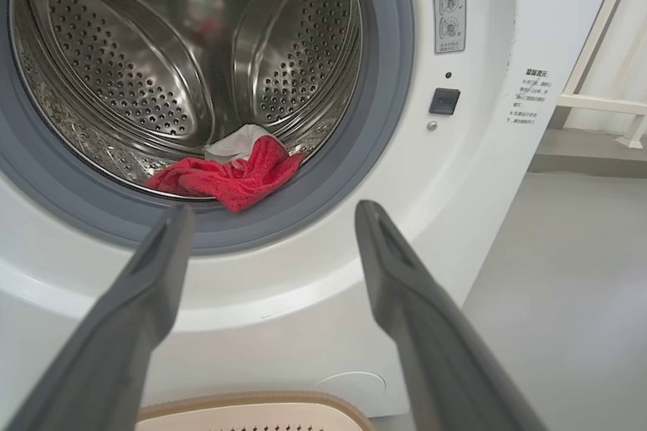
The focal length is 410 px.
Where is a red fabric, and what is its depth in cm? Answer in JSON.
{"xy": [240, 180], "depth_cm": 39.8}
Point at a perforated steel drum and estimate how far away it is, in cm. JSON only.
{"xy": [188, 12], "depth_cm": 61.7}
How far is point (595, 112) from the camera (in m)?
1.650
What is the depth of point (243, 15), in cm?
62.1
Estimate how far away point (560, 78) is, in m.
0.329
